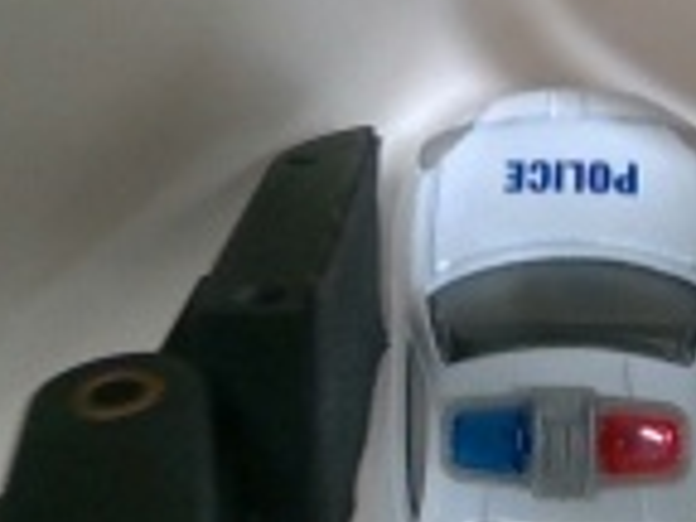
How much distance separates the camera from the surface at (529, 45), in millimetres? ~136 millimetres
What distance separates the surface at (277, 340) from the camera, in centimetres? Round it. ~7 centimetres
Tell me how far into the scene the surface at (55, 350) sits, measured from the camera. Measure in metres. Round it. ~0.16 metres
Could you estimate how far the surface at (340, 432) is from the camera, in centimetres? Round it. ~8 centimetres
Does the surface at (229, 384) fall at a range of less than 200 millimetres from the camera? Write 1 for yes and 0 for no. 1
